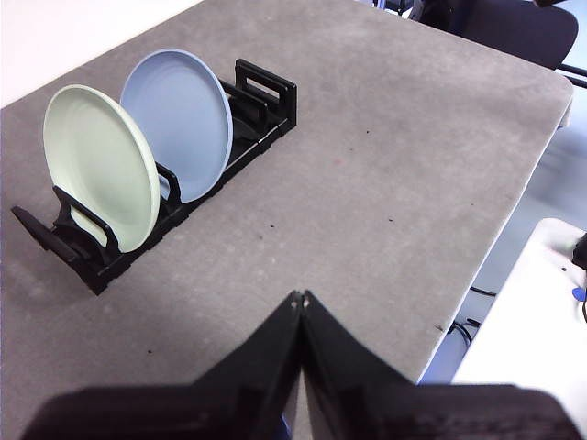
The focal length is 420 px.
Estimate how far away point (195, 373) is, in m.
0.448
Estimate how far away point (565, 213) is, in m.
1.547
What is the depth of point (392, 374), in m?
0.083
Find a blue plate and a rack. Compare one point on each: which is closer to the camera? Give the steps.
Blue plate: at (174, 96), depth ~ 54.5 cm
Rack: at (263, 115), depth ~ 62.4 cm
Comparison: 54.5 < 62.4
Closer: blue plate
